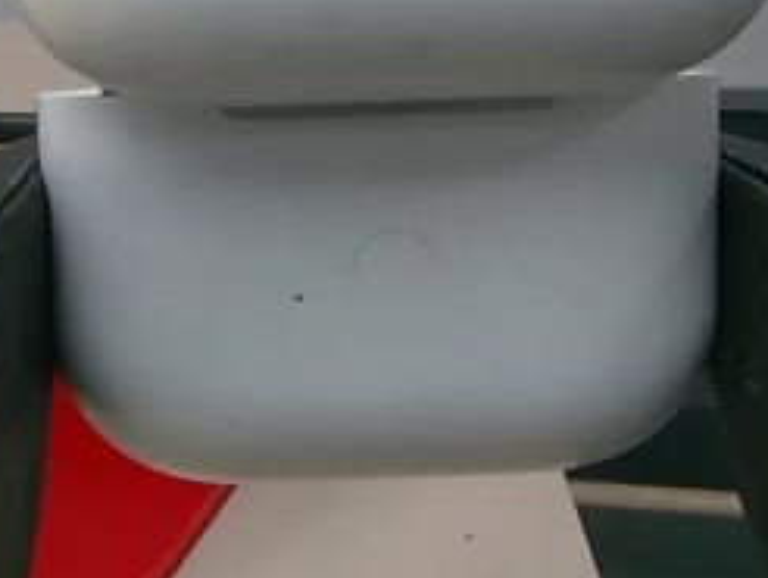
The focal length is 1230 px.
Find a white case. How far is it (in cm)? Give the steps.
Location: (385, 173)
Opposite edges: (38, 138), (715, 109)
Apparent size = sqrt((715 - 38)^2 + (138 - 109)^2) = 678 px
Actual size: about 4.9 cm
Depth = focal length * actual size / apparent size = 1230 * 4.9 / 678 = 8.9 cm
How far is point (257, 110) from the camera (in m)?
0.084
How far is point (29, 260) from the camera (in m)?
0.086
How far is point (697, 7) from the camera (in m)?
0.074
